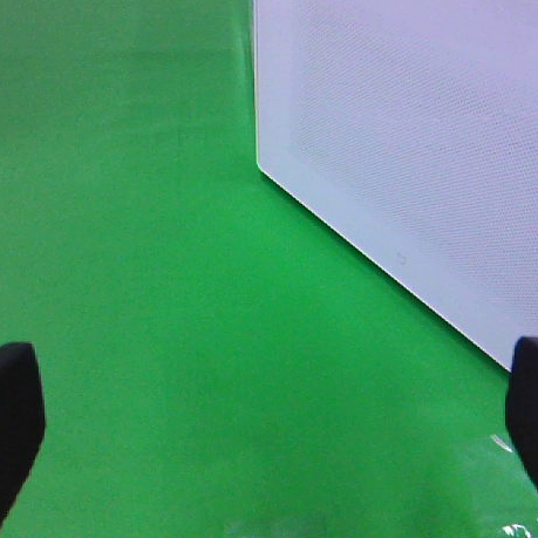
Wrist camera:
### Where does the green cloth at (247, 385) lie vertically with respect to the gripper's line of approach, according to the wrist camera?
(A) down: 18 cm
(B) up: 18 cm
(A)

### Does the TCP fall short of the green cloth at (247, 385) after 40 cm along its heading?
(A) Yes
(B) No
(B)

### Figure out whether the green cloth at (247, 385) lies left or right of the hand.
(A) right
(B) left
(B)

